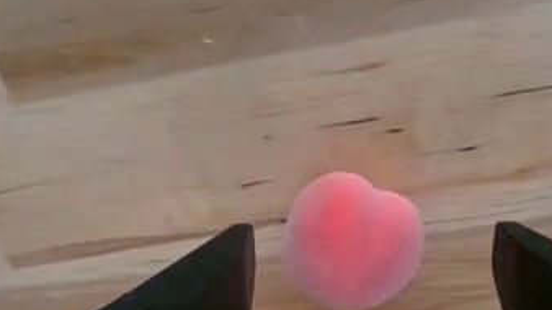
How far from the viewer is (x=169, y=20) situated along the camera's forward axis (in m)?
0.12

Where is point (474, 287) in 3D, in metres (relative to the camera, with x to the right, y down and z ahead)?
(0.059, 0.040, 0.153)

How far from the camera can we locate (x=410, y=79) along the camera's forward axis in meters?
0.13

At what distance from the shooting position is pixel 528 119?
0.13m

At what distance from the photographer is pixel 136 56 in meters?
0.13

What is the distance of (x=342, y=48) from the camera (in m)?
0.12

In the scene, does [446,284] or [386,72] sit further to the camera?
[446,284]

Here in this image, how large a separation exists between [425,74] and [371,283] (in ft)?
0.17

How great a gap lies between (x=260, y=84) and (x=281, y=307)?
7.1 cm

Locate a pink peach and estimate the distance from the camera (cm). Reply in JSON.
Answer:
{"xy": [353, 239], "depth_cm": 12.7}

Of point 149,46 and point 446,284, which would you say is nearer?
point 149,46

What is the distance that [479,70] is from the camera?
0.406ft

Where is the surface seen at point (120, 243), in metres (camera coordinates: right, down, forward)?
(-0.043, 0.025, 0.154)

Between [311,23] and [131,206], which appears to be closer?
[311,23]

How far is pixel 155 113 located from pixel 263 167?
0.03 m

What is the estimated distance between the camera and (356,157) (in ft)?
0.45

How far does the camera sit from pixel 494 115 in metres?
0.13
